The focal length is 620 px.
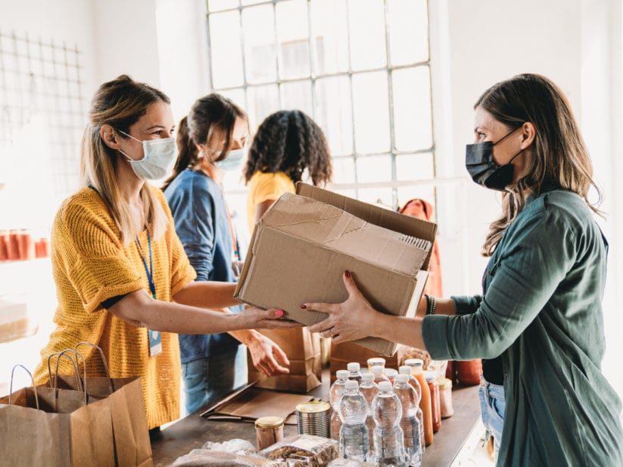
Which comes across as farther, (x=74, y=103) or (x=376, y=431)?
(x=74, y=103)

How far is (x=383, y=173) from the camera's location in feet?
13.0

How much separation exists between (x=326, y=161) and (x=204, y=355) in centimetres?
117

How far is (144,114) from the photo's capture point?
1.75 metres

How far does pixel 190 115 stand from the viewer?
248 cm

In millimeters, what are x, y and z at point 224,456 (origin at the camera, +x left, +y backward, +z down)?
(183, -1296, 471)

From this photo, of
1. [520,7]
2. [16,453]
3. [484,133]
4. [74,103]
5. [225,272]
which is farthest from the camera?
[74,103]

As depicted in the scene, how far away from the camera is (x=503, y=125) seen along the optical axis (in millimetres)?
1402

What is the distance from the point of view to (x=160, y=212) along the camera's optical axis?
5.95 ft

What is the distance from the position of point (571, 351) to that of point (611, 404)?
0.16m

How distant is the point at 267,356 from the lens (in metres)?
1.89

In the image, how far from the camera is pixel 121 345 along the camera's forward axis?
1.63m

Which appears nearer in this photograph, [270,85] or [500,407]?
[500,407]

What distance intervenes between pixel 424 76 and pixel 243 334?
2.42 m

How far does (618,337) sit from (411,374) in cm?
214

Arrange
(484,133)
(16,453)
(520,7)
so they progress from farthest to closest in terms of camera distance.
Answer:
(520,7) > (484,133) > (16,453)

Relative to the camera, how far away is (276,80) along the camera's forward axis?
4216 mm

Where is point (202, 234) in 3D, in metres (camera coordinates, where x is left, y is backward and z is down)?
(0.39, -2.19, 0.00)

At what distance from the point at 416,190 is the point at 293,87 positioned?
3.62 ft

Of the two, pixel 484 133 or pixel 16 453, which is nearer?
pixel 16 453

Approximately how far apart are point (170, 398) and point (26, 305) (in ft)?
6.93

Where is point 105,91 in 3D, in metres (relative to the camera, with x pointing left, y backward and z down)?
(0.58, -1.73, -0.40)

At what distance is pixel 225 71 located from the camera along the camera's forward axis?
14.4ft
